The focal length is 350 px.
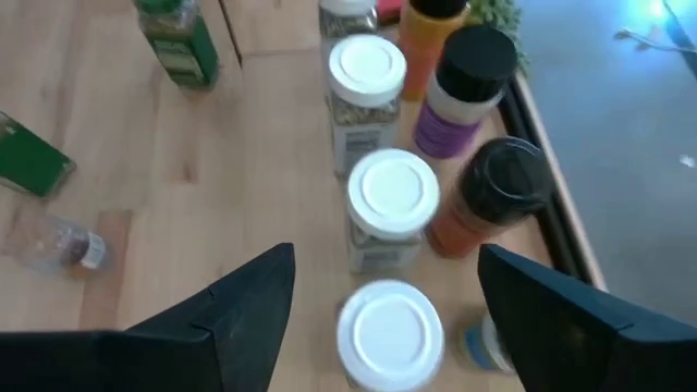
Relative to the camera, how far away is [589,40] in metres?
1.556

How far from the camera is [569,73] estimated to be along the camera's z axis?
147.5 cm

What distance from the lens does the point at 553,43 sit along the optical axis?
1.543 meters

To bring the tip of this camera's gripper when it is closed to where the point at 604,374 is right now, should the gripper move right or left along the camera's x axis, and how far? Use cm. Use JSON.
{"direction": "right", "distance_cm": 3.2}

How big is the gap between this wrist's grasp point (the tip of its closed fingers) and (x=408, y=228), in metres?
0.058

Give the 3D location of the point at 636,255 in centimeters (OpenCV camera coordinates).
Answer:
(92.8, 19.3, 115.2)

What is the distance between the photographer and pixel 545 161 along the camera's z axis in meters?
0.183

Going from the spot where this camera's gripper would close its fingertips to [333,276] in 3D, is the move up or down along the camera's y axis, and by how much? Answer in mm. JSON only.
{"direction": "down", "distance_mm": 40}

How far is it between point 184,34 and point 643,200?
1.499 meters

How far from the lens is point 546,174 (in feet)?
0.587

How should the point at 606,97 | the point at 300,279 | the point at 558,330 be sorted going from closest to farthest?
1. the point at 558,330
2. the point at 300,279
3. the point at 606,97

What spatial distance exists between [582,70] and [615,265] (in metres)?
0.842

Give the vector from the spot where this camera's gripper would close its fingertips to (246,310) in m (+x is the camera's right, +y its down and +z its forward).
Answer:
(-0.032, 0.004, -0.038)

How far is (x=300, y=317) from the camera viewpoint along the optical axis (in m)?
0.247

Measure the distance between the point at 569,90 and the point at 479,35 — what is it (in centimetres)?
150.5

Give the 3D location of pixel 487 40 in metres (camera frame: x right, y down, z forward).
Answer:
(0.078, -0.092, 0.207)

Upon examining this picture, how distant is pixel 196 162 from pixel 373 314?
265mm

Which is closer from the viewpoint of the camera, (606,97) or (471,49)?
(471,49)

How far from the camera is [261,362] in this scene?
0.080 m

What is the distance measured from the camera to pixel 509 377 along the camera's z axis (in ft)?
0.775

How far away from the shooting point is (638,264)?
1138 mm

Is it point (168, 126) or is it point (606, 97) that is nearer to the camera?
point (168, 126)

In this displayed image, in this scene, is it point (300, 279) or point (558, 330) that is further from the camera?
point (300, 279)

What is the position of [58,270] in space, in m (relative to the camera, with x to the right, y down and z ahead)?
(-0.224, 0.056, 0.264)

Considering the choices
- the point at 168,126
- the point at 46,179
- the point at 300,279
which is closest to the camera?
the point at 300,279

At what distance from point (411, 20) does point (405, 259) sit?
173mm

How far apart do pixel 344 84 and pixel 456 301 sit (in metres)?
0.171
